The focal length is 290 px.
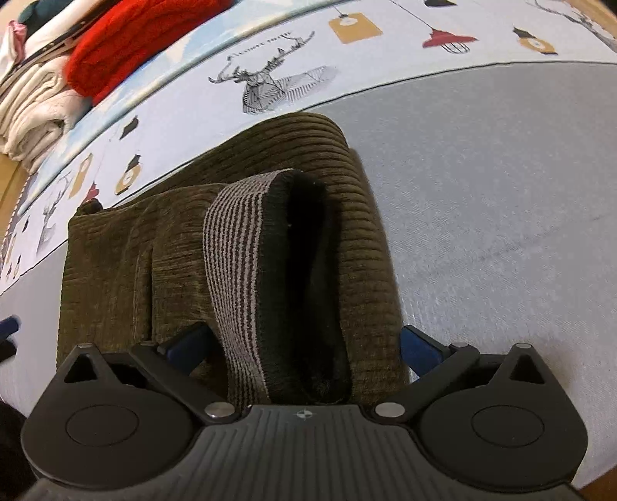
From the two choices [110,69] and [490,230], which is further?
[110,69]

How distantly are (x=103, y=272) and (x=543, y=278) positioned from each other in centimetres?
31.4

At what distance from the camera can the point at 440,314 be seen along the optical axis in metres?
0.157

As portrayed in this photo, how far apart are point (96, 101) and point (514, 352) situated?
3.837 feet

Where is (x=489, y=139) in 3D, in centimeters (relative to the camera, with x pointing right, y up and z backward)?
(14.9, 9.7, -18.6)

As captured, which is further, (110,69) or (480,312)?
(110,69)

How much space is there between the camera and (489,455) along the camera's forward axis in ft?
0.115

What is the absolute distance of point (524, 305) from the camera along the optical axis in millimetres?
138

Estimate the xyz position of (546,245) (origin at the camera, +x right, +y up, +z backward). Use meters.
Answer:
(0.161, 0.008, -0.143)

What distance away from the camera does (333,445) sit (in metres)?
0.045

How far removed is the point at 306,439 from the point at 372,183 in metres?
0.192

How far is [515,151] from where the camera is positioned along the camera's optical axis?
0.174 m

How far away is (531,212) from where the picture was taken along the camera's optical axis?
0.154m

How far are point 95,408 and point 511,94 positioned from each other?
347 millimetres

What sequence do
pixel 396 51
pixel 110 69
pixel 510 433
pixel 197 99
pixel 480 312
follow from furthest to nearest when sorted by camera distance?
1. pixel 110 69
2. pixel 197 99
3. pixel 396 51
4. pixel 480 312
5. pixel 510 433

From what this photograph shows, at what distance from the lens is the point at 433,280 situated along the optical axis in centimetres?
16.6

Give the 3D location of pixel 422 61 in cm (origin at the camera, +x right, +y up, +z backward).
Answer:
(12.9, 21.9, -24.7)

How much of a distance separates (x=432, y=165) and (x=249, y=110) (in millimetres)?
225

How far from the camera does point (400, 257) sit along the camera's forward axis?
180 mm

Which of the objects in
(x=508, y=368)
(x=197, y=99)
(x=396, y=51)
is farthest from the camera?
(x=197, y=99)

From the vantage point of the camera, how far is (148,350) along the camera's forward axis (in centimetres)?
7.8

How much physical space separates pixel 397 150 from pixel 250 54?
35.2 cm

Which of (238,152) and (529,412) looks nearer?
(529,412)
